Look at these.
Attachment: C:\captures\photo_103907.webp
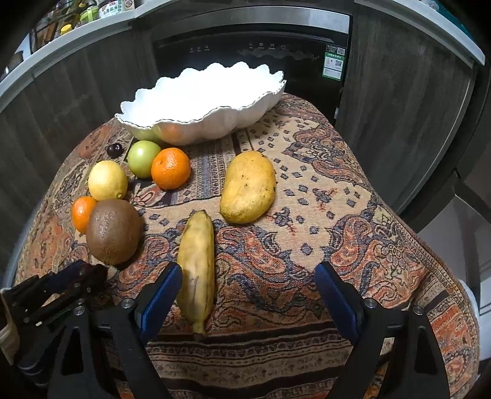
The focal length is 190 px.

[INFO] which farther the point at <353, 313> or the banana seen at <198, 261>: banana seen at <198, 261>
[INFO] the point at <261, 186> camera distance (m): 0.161
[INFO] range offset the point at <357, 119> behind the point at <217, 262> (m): 0.227
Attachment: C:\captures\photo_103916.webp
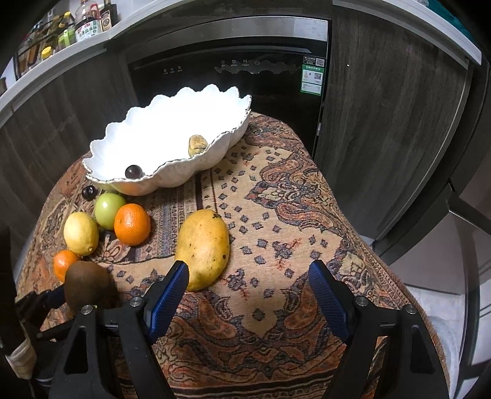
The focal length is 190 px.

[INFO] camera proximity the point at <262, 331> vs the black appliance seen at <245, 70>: point at <262, 331>
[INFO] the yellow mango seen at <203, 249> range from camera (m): 0.152
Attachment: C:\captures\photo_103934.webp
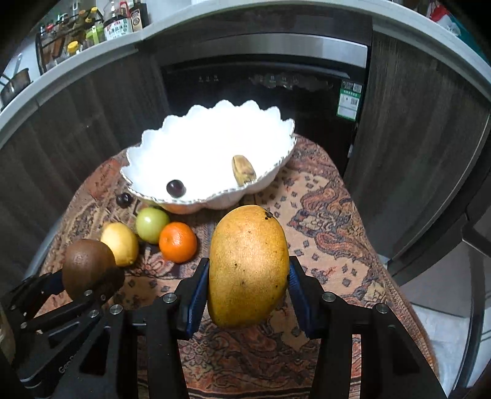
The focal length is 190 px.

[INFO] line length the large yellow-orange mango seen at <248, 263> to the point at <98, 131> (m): 0.608
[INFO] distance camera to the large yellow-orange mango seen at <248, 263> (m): 0.096
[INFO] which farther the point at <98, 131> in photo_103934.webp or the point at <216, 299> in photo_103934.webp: point at <98, 131> in photo_103934.webp
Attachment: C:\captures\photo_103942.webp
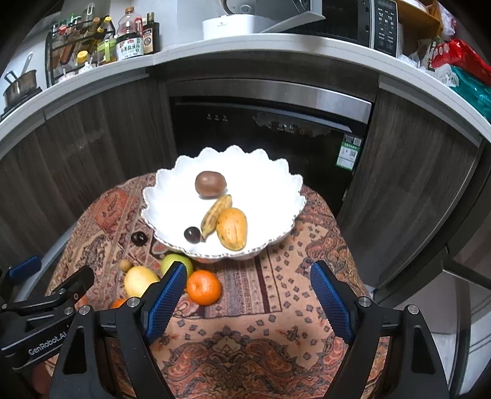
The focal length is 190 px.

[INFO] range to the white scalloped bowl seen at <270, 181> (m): 0.383
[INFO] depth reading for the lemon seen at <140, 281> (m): 0.209
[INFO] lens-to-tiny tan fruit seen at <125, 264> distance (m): 0.257
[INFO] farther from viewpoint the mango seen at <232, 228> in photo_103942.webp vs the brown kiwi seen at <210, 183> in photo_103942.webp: brown kiwi
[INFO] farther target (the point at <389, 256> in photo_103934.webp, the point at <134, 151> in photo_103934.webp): point at <389, 256> in photo_103934.webp
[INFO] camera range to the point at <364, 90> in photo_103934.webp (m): 0.267
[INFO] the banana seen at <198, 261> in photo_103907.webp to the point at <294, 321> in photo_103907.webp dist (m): 0.085
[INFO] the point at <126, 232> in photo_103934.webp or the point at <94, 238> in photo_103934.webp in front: point at <126, 232> in photo_103934.webp
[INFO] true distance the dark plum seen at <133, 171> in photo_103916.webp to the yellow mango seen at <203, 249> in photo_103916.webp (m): 0.177
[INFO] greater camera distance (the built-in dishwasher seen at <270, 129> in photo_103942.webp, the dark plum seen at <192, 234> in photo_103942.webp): built-in dishwasher
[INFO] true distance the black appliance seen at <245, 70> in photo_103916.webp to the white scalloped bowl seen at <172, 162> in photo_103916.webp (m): 0.325
